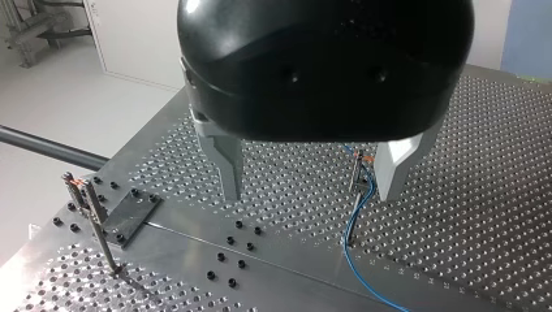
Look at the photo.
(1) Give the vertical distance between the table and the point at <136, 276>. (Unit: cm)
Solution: 0.0
